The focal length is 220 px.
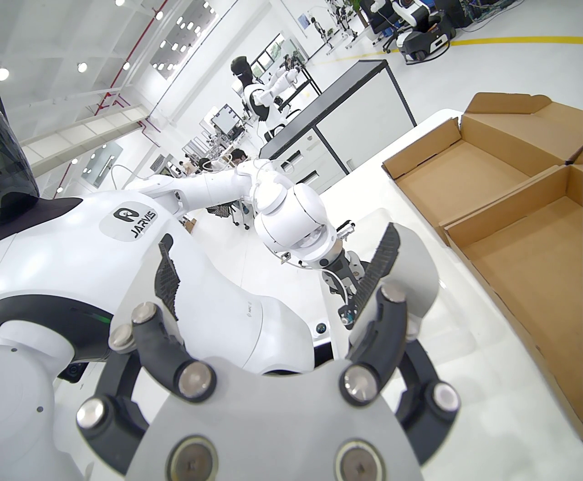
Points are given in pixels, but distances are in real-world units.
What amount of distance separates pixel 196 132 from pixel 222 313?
6208 millimetres

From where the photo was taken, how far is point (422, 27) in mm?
2619

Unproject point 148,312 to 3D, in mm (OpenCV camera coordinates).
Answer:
(-46, 28, 76)

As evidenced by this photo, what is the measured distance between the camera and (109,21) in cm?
372.1

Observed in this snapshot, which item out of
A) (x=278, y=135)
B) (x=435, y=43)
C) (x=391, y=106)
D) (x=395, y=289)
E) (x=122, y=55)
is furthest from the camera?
(x=122, y=55)

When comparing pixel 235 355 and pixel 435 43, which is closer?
pixel 235 355

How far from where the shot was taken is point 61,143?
3.890 metres

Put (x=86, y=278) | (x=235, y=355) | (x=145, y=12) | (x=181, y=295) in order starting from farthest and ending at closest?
(x=145, y=12)
(x=235, y=355)
(x=181, y=295)
(x=86, y=278)

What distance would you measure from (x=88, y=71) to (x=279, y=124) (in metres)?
5.048

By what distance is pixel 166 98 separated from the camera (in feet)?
16.954

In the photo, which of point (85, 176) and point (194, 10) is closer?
point (194, 10)

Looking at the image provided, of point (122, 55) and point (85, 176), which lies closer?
point (122, 55)

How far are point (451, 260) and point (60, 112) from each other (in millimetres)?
6538

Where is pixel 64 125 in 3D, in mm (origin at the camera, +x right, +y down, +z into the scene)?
(-4516, -2276, 4323)

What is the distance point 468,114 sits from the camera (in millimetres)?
524

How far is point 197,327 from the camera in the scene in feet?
1.257

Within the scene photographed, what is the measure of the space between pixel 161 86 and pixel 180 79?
1.863ft

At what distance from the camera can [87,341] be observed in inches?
11.21

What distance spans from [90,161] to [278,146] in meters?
6.302

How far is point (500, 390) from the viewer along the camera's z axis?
0.256 metres

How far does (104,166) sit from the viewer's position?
5.251 m

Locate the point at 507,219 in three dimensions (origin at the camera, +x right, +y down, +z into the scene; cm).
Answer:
(40.7, -2.6, 35.6)

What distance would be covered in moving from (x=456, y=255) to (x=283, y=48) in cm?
548.7
